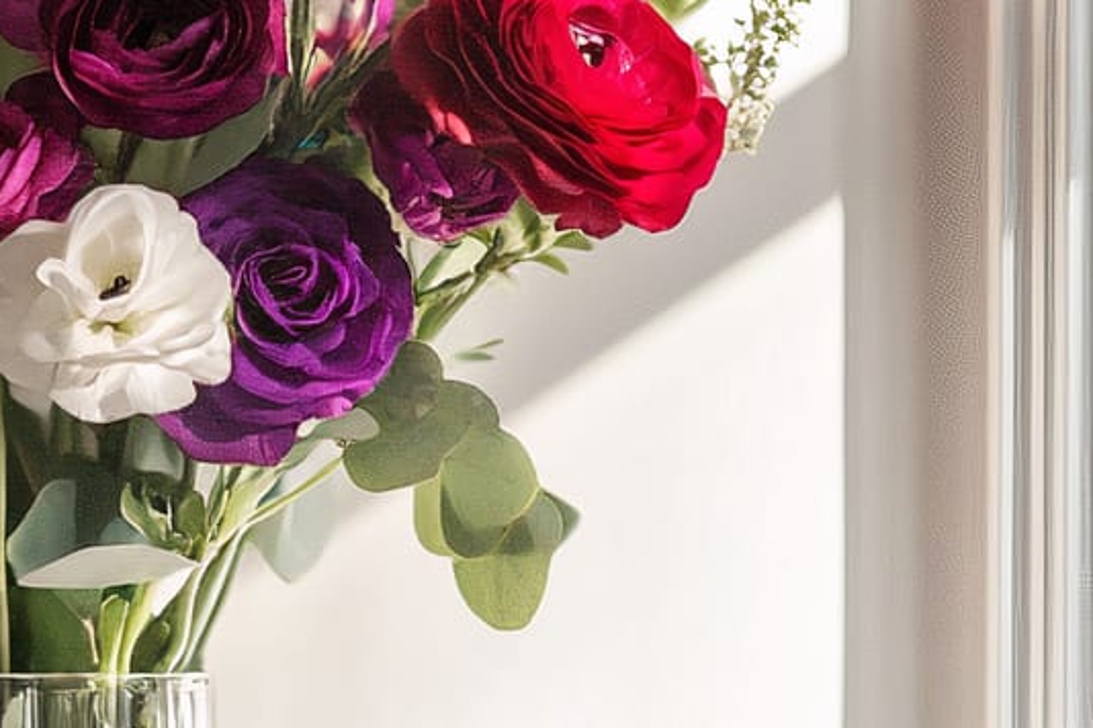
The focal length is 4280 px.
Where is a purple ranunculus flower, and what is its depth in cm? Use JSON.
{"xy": [293, 305], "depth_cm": 103.5}
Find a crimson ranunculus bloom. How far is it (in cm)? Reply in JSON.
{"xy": [563, 84], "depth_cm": 103.2}
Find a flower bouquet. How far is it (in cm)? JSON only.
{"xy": [29, 281], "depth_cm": 101.6}
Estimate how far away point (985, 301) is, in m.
1.296
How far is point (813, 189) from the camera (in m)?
1.295
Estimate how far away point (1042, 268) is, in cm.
127.7
